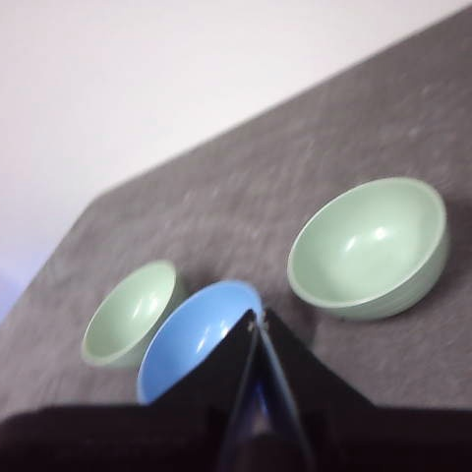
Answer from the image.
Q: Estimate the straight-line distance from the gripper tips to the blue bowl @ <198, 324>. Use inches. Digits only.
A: 13.0
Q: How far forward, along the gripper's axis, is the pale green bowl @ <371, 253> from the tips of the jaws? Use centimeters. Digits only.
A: 26.2
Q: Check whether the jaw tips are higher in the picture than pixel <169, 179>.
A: no
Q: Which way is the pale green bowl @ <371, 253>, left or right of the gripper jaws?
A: right
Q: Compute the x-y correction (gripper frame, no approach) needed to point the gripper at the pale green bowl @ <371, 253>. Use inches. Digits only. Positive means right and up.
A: [4.1, -3.7]
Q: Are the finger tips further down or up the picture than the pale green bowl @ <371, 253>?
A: down
